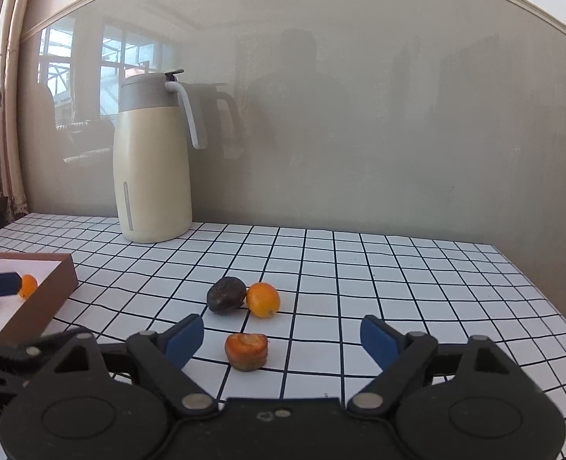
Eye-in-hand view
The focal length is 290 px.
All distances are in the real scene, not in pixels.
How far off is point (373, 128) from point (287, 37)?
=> 225 millimeters
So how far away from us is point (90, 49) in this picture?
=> 463 millimeters
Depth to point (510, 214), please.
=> 473 millimeters
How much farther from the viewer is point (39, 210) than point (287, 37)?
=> 200 millimeters
